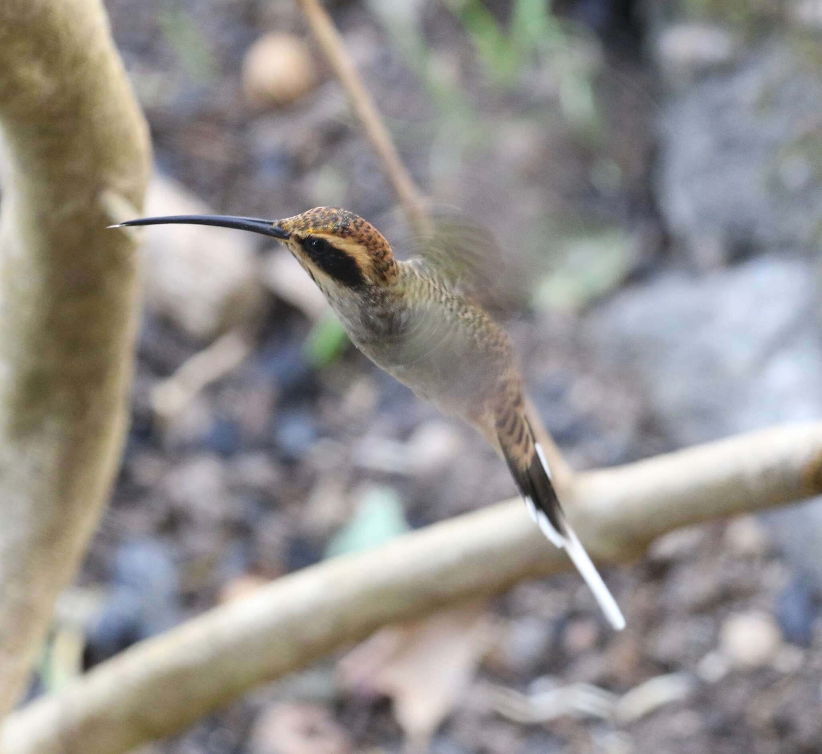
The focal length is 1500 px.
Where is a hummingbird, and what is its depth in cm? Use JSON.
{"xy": [427, 347], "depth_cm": 28.8}
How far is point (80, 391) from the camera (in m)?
0.373
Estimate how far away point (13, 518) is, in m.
0.386
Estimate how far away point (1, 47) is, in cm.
29.6
